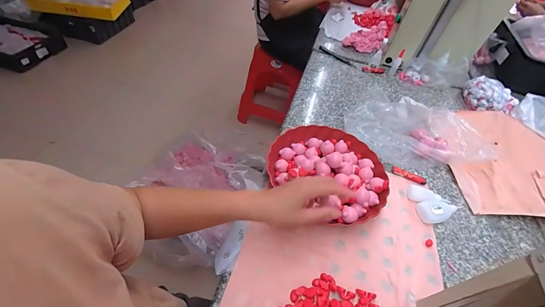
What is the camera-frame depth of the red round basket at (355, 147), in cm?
54.5
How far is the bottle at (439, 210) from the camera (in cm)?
53.3
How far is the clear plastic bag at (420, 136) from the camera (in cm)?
65.2
